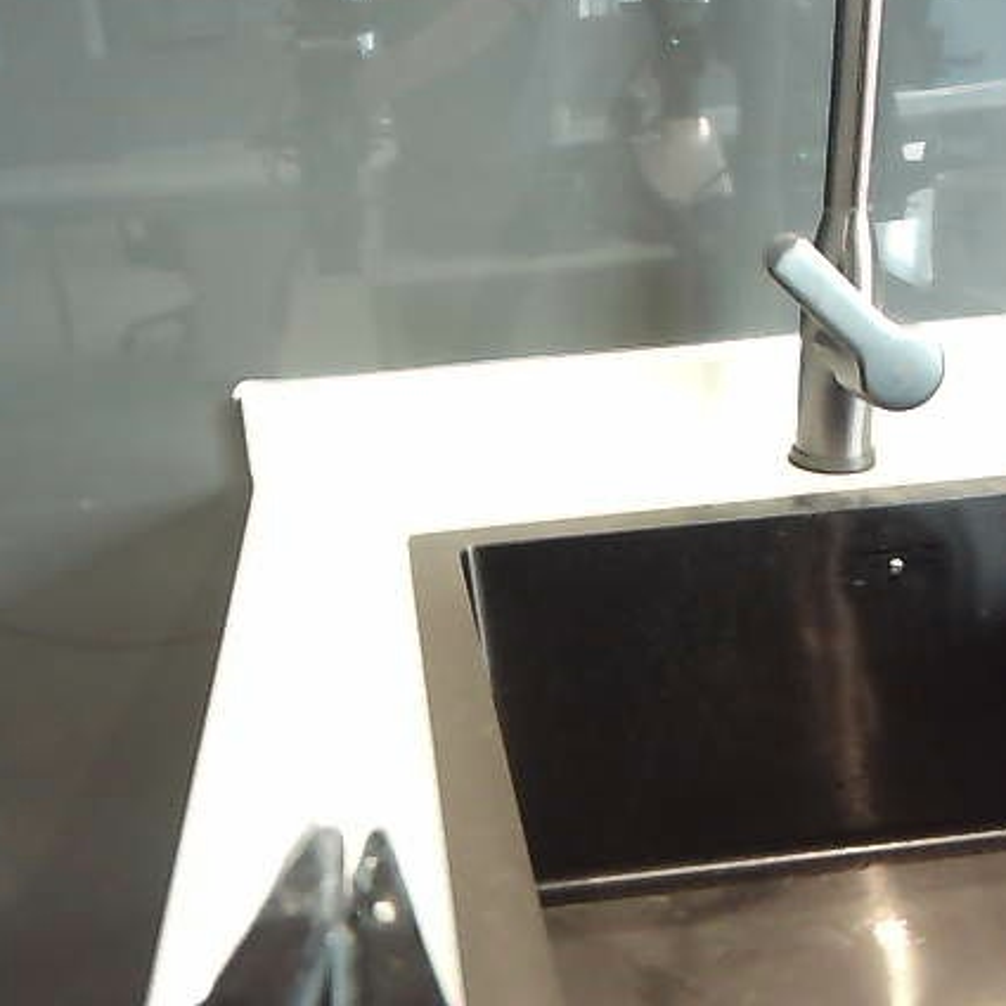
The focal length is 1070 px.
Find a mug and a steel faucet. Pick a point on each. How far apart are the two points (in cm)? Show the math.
Mug: pixel (983, 207), depth ≈ 64.8 cm
Steel faucet: pixel (862, 360), depth ≈ 52.1 cm
Offset in the image plane ≈ 15.7 cm
Depth offset = 64.8 - 52.1 = 12.7 cm
Total distance = sqrt(offset in the image plane^2 + depth offset^2) = sqrt(15.7^2 + 12.7^2) = 20.2 cm
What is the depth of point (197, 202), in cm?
60.5
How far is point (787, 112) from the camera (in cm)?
62.0
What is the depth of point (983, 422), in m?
0.652
